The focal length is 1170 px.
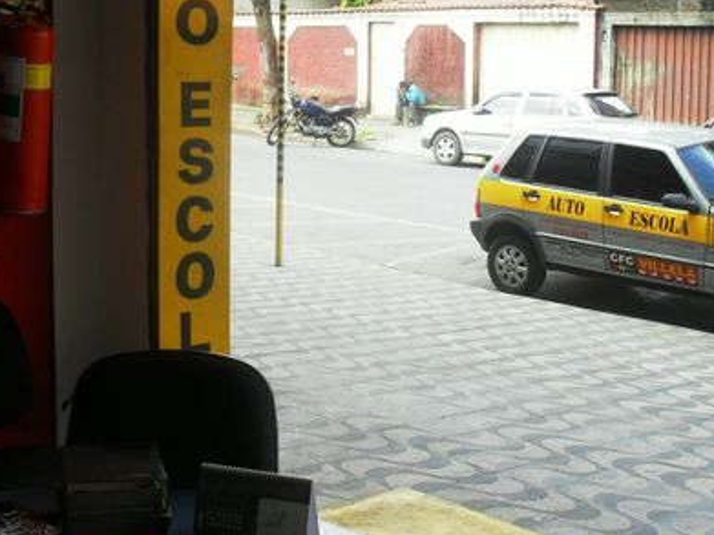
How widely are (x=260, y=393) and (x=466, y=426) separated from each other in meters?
2.84

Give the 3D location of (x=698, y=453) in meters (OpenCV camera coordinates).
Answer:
(1.49, 0.81, 5.16)

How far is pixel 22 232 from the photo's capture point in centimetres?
394

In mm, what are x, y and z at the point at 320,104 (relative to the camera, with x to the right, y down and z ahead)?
(-520, -2314, 16489)

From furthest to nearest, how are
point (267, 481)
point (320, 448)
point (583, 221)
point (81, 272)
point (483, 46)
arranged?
1. point (483, 46)
2. point (583, 221)
3. point (320, 448)
4. point (81, 272)
5. point (267, 481)

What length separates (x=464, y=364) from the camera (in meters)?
6.64

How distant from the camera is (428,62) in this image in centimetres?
1798

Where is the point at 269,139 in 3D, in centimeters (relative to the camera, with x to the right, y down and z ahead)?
(-128, -187, 1697)

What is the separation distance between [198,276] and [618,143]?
4.58 m

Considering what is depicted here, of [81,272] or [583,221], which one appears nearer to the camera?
[81,272]

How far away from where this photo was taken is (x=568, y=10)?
1532 cm

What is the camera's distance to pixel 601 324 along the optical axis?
783cm

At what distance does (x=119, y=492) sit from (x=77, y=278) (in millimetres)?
2045

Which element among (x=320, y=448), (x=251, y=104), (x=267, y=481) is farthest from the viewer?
(x=251, y=104)

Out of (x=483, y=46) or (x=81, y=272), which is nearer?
(x=81, y=272)

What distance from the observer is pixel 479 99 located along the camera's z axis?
56.8 feet

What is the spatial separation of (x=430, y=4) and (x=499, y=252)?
10.8m

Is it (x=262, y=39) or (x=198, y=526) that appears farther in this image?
(x=262, y=39)

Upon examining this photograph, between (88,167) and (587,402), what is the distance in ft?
9.83

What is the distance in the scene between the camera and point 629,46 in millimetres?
14741

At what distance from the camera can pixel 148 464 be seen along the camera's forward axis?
2215 millimetres

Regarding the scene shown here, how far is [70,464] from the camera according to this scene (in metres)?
2.20

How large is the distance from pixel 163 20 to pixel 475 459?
2370 millimetres
